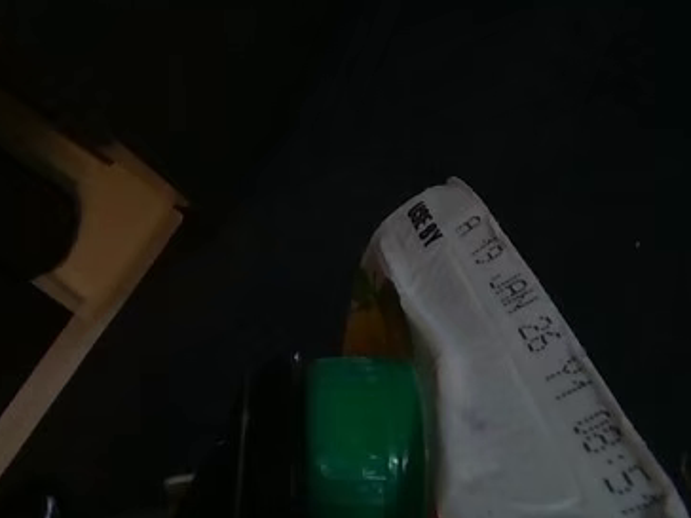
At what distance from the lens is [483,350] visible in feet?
0.271

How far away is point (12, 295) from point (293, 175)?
269mm

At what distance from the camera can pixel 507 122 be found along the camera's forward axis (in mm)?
674

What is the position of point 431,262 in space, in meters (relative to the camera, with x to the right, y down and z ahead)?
(0.010, 0.000, 0.095)

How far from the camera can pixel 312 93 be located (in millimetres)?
678

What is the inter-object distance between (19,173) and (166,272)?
6.34 inches

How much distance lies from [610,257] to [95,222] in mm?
442

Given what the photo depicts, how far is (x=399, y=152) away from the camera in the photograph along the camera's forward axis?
2.203 ft

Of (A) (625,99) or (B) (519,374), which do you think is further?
(A) (625,99)

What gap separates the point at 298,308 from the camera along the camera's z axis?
65.5 cm

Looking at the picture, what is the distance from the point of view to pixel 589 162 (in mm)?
669

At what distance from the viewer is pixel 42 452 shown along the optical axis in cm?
64.8

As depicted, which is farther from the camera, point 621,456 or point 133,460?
point 133,460

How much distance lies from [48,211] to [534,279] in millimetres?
647

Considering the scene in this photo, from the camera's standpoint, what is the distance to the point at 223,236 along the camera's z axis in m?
0.663

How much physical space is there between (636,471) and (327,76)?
63.8cm

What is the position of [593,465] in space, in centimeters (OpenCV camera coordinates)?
(2.2, 1.8, 7.2)

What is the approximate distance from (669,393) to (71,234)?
20.47 inches

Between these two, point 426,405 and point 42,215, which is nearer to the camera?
point 426,405

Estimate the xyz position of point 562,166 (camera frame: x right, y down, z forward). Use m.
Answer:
(0.185, -0.080, 0.669)

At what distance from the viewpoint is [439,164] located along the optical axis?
670mm
